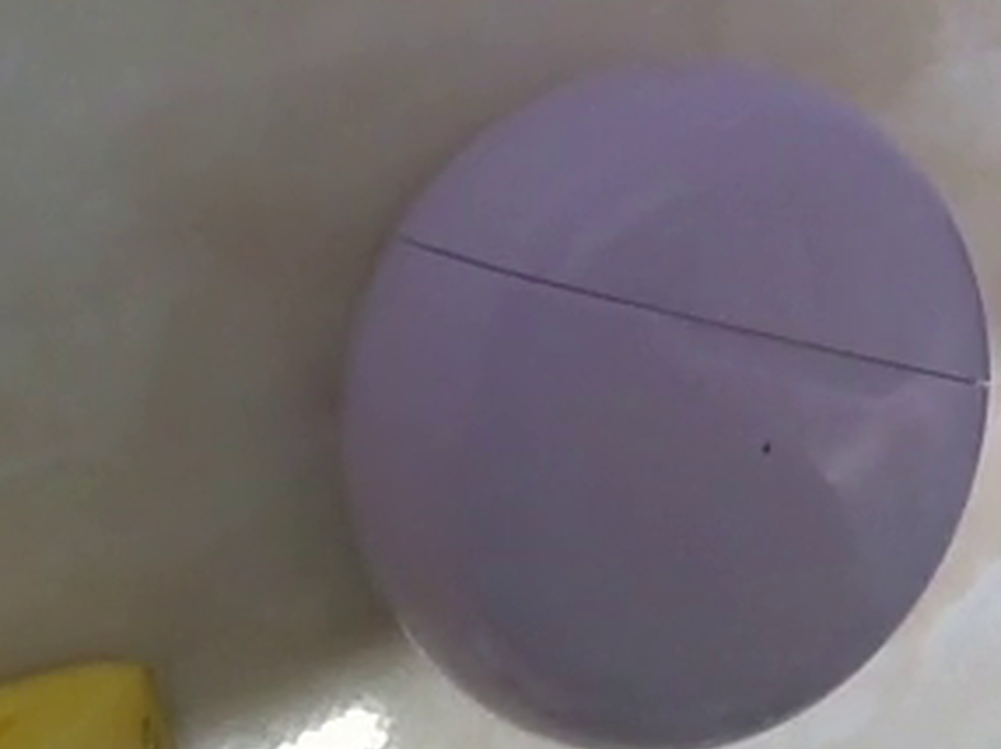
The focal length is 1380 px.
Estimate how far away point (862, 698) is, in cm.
12.8
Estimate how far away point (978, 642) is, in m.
0.135
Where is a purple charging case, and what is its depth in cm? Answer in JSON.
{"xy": [670, 365], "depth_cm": 8.8}
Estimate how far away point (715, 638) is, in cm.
9.3
